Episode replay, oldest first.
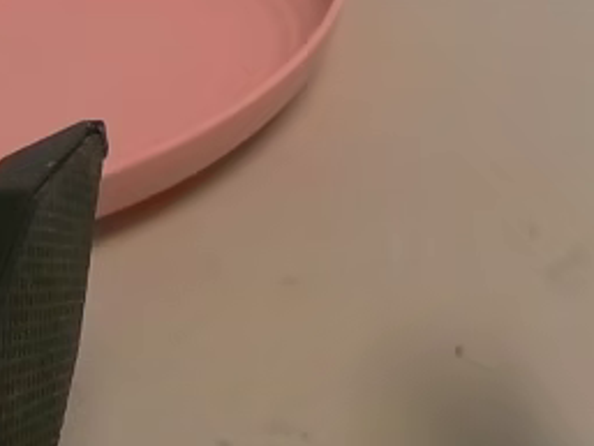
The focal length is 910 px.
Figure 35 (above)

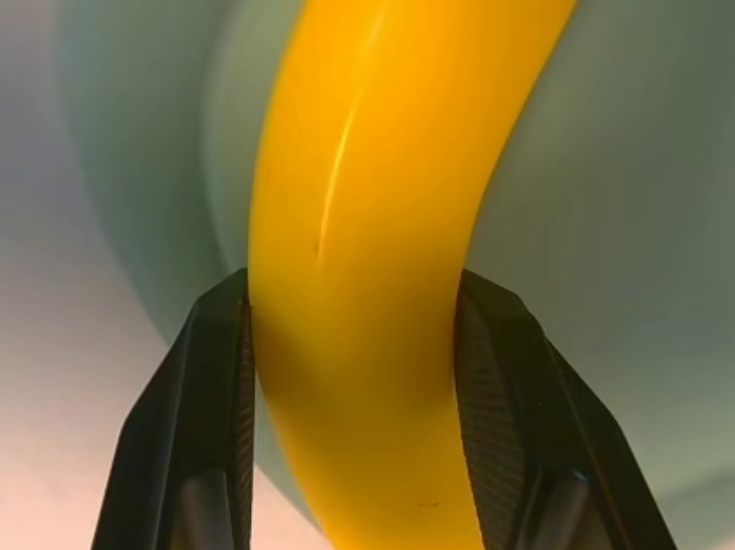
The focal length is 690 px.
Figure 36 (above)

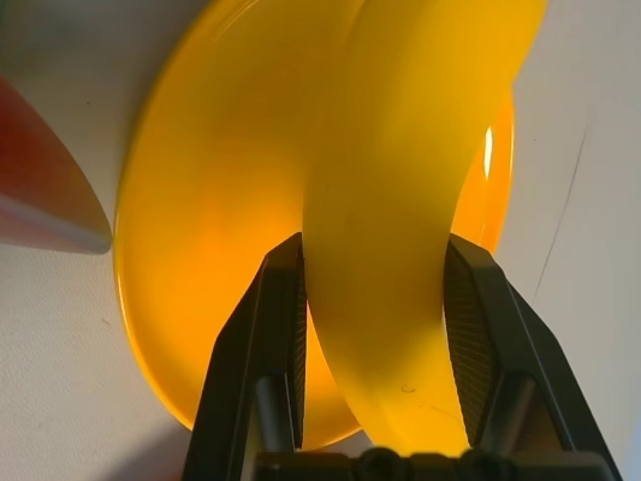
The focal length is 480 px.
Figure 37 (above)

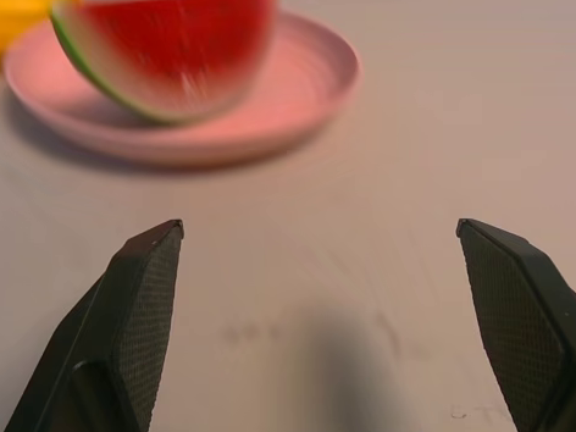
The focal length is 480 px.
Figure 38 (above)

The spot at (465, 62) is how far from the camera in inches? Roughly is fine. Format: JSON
{"result_in": 14}
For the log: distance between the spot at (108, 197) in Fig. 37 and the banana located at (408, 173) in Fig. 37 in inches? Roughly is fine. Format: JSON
{"result_in": 4}
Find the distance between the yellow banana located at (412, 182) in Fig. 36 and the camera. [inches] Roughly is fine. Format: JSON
{"result_in": 4}
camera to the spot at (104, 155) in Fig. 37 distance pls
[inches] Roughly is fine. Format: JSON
{"result_in": 6}
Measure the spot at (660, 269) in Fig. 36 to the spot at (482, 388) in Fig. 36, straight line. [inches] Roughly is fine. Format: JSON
{"result_in": 3}
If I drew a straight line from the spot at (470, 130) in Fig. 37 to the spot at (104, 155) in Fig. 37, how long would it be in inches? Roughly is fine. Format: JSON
{"result_in": 4}
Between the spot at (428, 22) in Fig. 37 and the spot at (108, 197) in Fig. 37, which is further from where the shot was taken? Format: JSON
{"result": "spot at (108, 197) in Fig. 37"}
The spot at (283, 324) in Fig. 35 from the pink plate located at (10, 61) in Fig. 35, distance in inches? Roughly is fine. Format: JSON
{"result_in": 6}
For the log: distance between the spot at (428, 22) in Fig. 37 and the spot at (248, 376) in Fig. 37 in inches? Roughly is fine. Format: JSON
{"result_in": 3}
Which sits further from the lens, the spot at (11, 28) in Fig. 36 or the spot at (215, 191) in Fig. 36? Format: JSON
{"result": "spot at (215, 191) in Fig. 36"}
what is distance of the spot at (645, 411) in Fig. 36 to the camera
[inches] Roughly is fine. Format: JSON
{"result_in": 7}
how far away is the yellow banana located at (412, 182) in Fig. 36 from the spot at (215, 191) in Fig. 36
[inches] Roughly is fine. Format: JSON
{"result_in": 2}
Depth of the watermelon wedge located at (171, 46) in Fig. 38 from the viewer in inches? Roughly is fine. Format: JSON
{"result_in": 9}
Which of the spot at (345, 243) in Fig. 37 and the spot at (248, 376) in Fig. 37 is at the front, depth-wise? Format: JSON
{"result": "spot at (248, 376) in Fig. 37"}
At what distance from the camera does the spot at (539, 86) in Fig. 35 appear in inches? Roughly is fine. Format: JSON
{"result_in": 10}
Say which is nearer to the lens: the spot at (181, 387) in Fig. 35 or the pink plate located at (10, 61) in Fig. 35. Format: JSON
{"result": "spot at (181, 387) in Fig. 35"}
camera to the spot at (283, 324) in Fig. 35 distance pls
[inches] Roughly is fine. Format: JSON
{"result_in": 8}
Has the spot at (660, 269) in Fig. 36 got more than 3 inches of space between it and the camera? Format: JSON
{"result": true}
